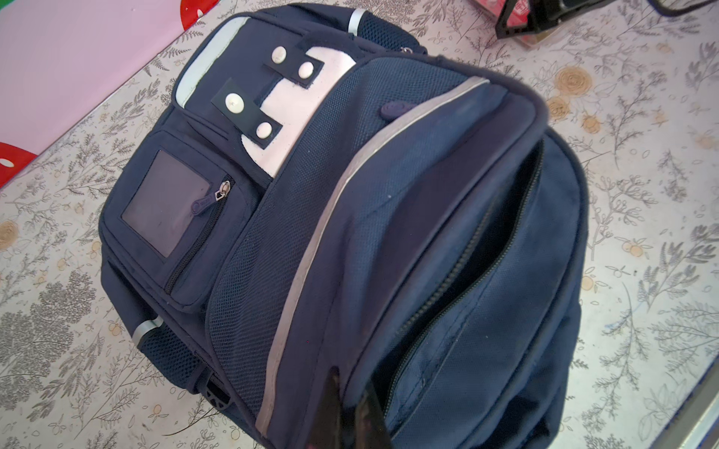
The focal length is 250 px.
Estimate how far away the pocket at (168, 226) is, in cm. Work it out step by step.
Physical span ≈ 13.1 cm
Edge pixels: (140, 279), (210, 149)
Span in pixels = √((210 - 140)² + (279 - 149)²) = 148 px
Depth = focal length · physical span / span in pixels = 250 · 13.1 / 148 = 22.1 cm
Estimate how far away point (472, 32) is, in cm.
32.5
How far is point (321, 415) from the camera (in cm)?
6.9
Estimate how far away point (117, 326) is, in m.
0.29
